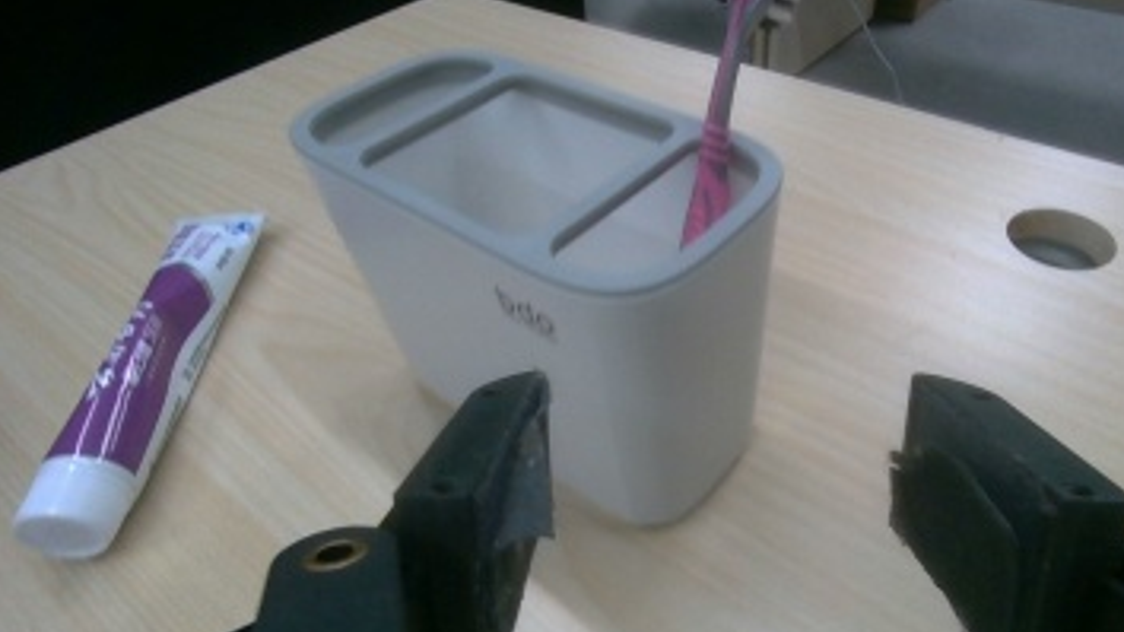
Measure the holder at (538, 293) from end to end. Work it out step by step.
Actual span ≈ 17.3 cm
Edges: (488, 52), (710, 495)
Apparent span = √((710 - 488)² + (495 - 52)²) = 496 px
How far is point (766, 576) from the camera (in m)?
0.23
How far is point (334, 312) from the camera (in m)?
0.33
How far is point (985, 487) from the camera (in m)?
0.08
